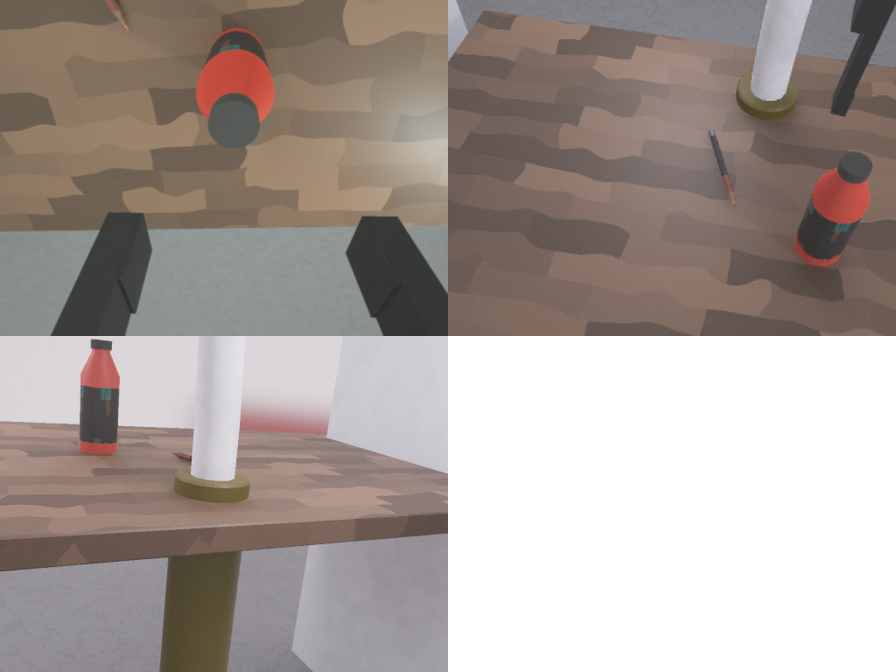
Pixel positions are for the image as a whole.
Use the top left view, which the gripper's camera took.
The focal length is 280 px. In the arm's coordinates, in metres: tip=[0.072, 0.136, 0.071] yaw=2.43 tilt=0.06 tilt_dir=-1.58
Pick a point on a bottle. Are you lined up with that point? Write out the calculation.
Bottle: pixel (235, 81)
Spot straight below the gripper: (246, 138)
Gap right in the image: about -0.008 m
Gap up in the image: about 0.025 m
Image right, in the arm's axes = (cos(yaw), sin(yaw)) = (cos(2.43), sin(2.43)) = (-0.757, 0.653)
Image up, in the arm's axes = (-sin(yaw), cos(yaw)) = (-0.653, -0.757)
Move = gap right * image right + gap up * image up = -0.008 * (-0.757, 0.653) + 0.025 * (-0.653, -0.757) = (-0.010, -0.024) m
New position = tip + move = (0.072, 0.136) + (-0.010, -0.024) = (0.062, 0.112) m
Distance to move = sqrt((-0.010)^2 + (-0.024)^2) = 0.026 m
Lined up (within 0.02 m)? 0.026 >= 0.02, so no
